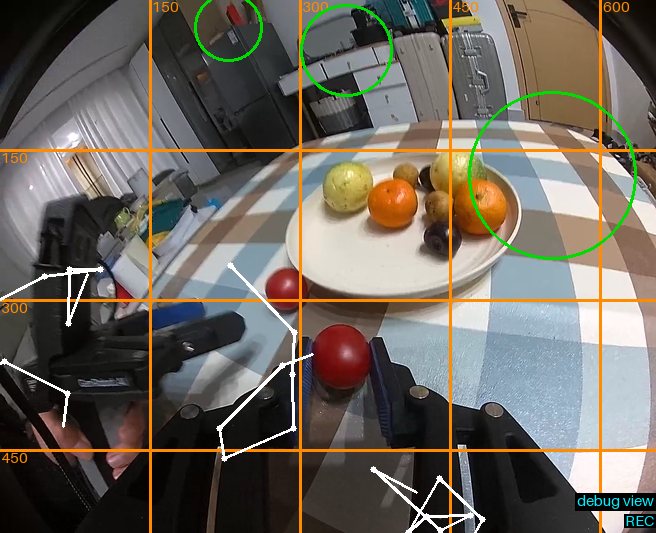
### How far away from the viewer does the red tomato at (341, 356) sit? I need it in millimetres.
110

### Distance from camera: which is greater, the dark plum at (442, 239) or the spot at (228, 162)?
spot at (228, 162)

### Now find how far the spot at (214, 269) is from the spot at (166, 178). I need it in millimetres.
1918

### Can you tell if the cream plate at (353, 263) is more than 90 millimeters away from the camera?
Yes.

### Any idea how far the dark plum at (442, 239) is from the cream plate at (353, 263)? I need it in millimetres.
73

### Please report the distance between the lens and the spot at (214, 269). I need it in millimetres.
282

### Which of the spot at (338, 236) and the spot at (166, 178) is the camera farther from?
spot at (166, 178)

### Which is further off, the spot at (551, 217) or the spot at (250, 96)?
spot at (250, 96)

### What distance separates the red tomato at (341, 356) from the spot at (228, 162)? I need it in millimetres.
3156

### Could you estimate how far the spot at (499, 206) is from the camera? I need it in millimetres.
145

